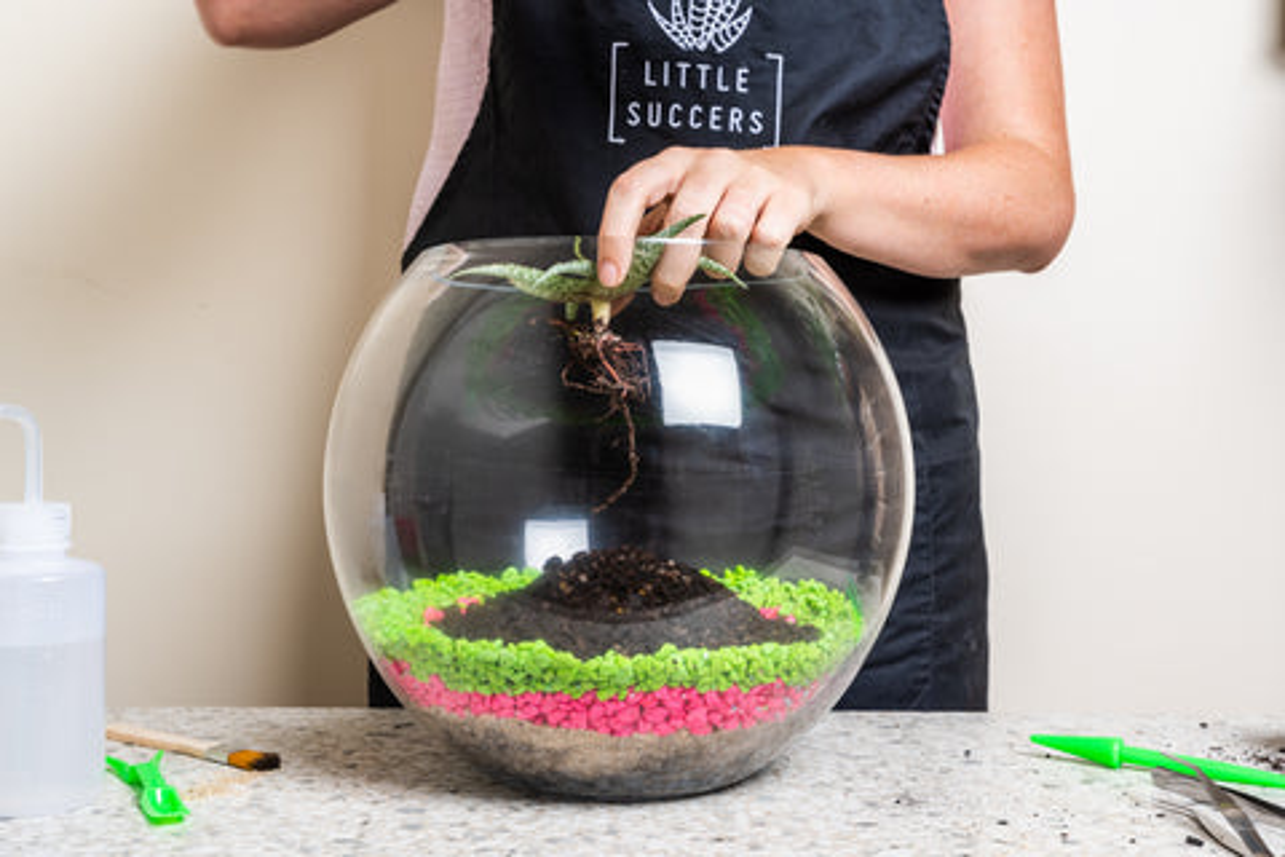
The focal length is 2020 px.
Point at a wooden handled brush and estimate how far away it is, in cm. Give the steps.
Position in the image: (194, 748)
Edges: (108, 729), (279, 764)
Size in the image = sqrt((279 - 108)^2 + (764 - 729)^2) = 175 px
True size: about 9.6 cm
Distance from the camera = focal length * true size / size in the image = 2020 * 9.6 / 175 = 110.8 cm
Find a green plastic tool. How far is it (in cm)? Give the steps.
Position in the image: (151, 788)
Edges: (111, 756), (180, 820)
Size in the image = sqrt((180 - 111)^2 + (820 - 756)^2) = 94 px
True size: about 4.7 cm
Distance from the camera = focal length * true size / size in the image = 2020 * 4.7 / 94 = 101.0 cm
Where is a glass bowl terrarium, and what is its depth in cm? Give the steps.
Position in the image: (619, 512)
Edges: (330, 459), (903, 561)
Size in the image = sqrt((903 - 330)^2 + (561 - 459)^2) = 582 px
True size: about 28.4 cm
Distance from the camera = focal length * true size / size in the image = 2020 * 28.4 / 582 = 98.6 cm
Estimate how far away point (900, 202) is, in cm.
133.9
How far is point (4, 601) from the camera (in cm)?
99.3
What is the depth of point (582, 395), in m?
0.970
